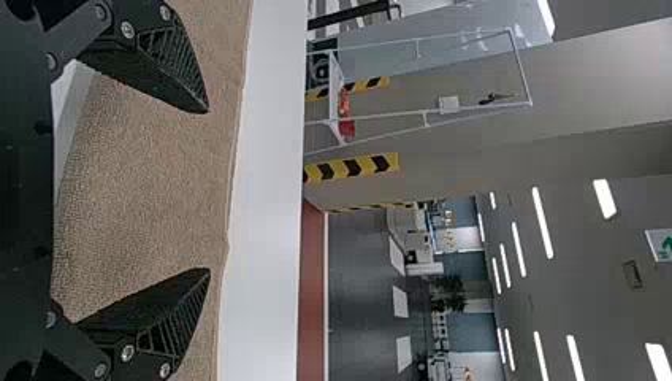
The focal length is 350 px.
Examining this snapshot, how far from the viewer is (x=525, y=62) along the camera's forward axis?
2168mm

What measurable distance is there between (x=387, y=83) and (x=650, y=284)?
114.02 inches

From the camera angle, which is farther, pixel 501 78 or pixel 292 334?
pixel 501 78

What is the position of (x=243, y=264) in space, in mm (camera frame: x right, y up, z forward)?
(-110, -85, 387)

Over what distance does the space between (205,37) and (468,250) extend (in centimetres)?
1450.7

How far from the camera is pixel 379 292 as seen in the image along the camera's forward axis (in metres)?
5.22

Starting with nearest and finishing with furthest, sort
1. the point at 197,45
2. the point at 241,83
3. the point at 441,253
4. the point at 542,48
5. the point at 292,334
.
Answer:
the point at 197,45 < the point at 241,83 < the point at 292,334 < the point at 542,48 < the point at 441,253

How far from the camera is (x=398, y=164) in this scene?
2226mm

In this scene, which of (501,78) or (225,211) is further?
(501,78)

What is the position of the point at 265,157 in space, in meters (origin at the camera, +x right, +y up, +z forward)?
(-0.104, 0.043, 0.473)

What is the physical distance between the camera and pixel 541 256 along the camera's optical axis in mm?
6288

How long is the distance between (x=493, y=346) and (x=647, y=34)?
43.804 feet

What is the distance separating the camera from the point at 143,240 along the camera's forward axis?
9.94 inches

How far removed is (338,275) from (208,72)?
10.542ft

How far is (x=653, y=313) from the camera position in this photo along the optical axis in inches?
117.20

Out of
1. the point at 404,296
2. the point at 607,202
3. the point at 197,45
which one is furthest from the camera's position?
the point at 404,296

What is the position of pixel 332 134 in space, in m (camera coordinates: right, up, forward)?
(-0.063, 0.379, 2.379)

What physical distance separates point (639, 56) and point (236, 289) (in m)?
2.57

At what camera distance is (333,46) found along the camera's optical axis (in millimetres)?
2756

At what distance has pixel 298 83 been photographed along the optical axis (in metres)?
0.62

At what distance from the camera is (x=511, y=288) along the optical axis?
9.41m

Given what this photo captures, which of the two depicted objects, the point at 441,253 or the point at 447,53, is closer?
the point at 447,53

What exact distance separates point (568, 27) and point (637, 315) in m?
3.15
